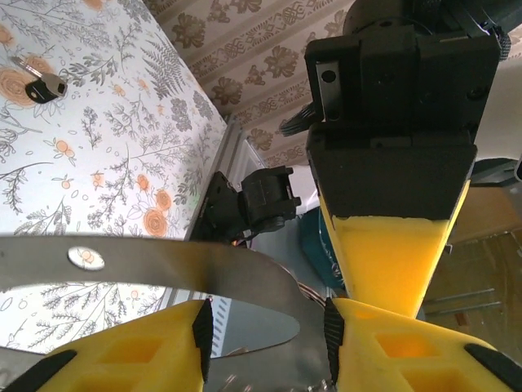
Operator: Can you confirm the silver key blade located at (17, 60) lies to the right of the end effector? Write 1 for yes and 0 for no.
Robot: 0
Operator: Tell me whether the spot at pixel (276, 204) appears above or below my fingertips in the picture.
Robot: above
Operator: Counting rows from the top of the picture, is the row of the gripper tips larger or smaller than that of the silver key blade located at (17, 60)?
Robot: larger
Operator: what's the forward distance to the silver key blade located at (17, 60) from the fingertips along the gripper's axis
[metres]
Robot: 0.271 metres
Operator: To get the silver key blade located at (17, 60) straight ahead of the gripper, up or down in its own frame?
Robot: up
